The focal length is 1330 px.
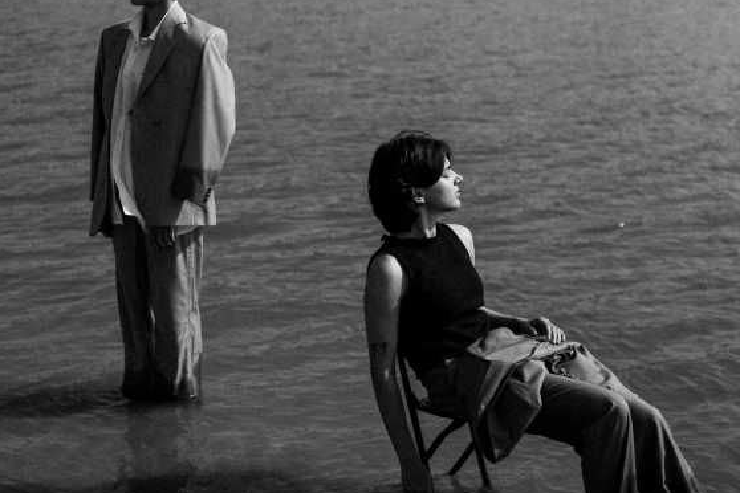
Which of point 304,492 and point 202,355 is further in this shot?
point 202,355

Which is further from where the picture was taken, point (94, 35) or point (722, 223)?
point (94, 35)

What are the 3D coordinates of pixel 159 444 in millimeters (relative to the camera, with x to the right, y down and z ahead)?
(-898, 847, 5659)

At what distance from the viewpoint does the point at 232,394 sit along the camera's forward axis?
20.6 ft

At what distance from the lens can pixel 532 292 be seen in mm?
7847

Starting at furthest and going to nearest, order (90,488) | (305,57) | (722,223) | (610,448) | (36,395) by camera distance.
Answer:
(305,57) > (722,223) > (36,395) > (90,488) > (610,448)

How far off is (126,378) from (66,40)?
11.5 metres

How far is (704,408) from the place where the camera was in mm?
6188

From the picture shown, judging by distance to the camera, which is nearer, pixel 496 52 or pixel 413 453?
pixel 413 453

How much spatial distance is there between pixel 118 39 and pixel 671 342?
10.9 feet

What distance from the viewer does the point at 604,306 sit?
24.9 feet

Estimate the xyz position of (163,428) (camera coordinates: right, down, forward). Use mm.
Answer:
(-904, 799, 5809)

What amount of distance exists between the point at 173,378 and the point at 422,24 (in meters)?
13.6

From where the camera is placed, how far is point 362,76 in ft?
49.0

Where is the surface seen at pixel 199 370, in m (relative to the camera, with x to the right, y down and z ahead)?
(-0.78, 0.56, 6.03)

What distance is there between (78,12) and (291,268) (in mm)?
12007

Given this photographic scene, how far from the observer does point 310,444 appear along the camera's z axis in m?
5.77

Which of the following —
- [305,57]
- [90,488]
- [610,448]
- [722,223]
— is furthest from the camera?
[305,57]

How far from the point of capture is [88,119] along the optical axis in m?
12.5

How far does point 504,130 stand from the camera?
1241 cm

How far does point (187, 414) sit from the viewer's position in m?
5.96

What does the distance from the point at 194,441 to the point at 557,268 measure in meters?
3.33

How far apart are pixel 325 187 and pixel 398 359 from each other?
5.27 metres
